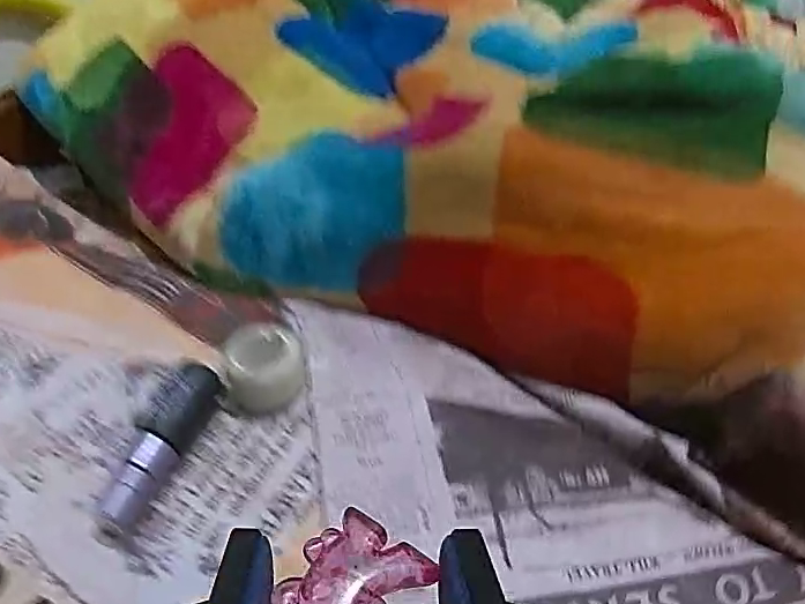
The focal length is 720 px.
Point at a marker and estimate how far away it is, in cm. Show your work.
Location: (183, 403)
Edge pixels: (98, 527), (206, 367)
Apparent size = sqrt((206 - 98)^2 + (527 - 367)^2) = 193 px
Actual size: about 9.0 cm
Depth = focal length * actual size / apparent size = 720 * 9.0 / 193 = 33.6 cm
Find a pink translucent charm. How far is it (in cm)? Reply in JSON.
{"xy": [337, 602], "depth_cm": 12.5}
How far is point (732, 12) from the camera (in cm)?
59.8
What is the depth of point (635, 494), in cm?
29.6
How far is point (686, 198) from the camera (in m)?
0.352
